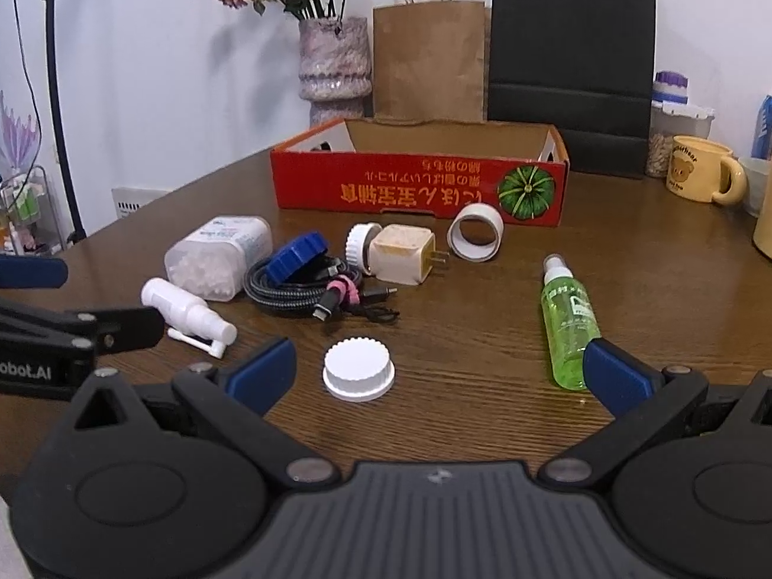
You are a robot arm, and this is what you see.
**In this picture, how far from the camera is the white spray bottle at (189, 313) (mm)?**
258mm

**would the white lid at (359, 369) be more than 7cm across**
no

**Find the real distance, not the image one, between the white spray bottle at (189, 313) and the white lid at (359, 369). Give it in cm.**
12.9cm

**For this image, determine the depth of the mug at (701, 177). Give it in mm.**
536mm

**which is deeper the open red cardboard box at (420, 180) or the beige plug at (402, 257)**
the open red cardboard box

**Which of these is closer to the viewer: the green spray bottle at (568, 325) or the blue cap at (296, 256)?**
the green spray bottle

